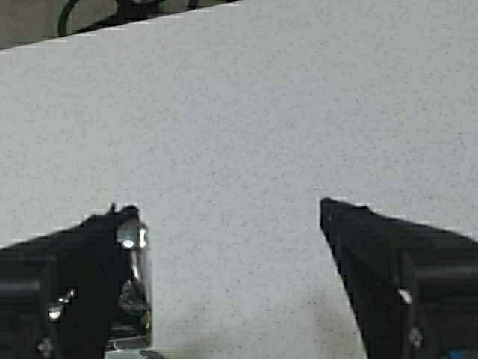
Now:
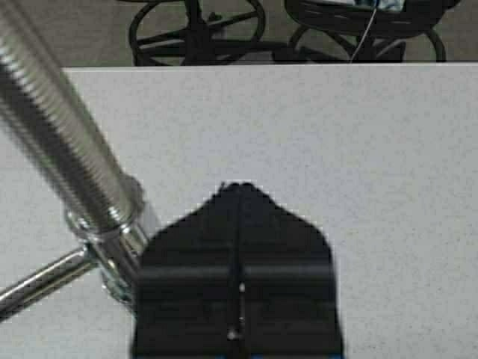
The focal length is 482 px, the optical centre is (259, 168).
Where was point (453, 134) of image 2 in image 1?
[352, 59]
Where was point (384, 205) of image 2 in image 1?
[286, 151]
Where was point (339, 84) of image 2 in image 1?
[224, 33]
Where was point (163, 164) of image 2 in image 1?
[36, 161]
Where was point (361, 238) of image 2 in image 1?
[265, 192]
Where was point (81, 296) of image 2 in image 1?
out of view
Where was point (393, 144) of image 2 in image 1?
[288, 84]
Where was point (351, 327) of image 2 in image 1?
[263, 295]
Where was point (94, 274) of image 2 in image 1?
out of view
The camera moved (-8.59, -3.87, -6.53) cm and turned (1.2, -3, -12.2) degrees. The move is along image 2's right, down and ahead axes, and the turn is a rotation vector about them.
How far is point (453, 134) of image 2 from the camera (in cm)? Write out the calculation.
In image 1: (352, 59)
Lens distortion: small
With the camera's turn undone = (352, 59) rotated by (-1.2, 3, 12.2) degrees = (398, 93)
Disparity in x = 398 − 453 = -55 px
Pixels from centre = 398 − 259 = 139 px
Depth = (focal length × move right − pixels from centre × move ahead) / disparity = (482 × (-8.59) − 139 × (-6.53)) / (-55) = (-4140.38 − (-907.67)) / (-55) = -3232.71 / (-55) = 58.8 cm
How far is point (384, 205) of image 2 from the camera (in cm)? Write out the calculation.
In image 1: (286, 151)
Lens distortion: small
With the camera's turn undone = (286, 151) rotated by (-1.2, 3, 12.2) degrees = (313, 170)
Disparity in x = 313 − 384 = -71 px
Pixels from centre = 313 − 259 = 54 px
Depth = (focal length × move right − pixels from centre × move ahead) / disparity = (482 × (-8.59) − 54 × (-6.53)) / (-71) = (-4140.38 − (-352.62)) / (-71) = -3787.76 / (-71) = 53.3 cm
